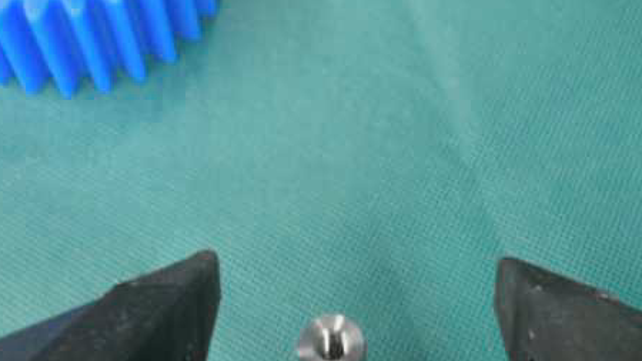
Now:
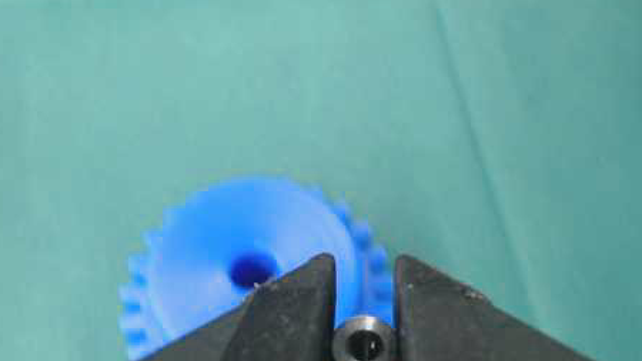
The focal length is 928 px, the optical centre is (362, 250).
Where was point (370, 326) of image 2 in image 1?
moved
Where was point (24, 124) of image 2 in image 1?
out of view
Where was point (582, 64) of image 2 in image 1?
out of view
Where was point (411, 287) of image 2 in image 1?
on the gripper
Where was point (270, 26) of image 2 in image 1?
out of view
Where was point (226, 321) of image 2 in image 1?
on the gripper
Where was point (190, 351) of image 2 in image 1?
on the gripper
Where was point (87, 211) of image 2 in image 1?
out of view
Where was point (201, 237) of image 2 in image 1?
out of view
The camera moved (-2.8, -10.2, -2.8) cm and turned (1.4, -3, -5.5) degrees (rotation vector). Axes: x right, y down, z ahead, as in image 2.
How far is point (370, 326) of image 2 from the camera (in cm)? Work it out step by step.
Same point in image 1: it moved, so can't triangulate
Depth ≈ 14.0 cm
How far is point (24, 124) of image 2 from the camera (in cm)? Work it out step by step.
Same point in image 1: out of view, so can't triangulate
Depth ≈ 33.5 cm
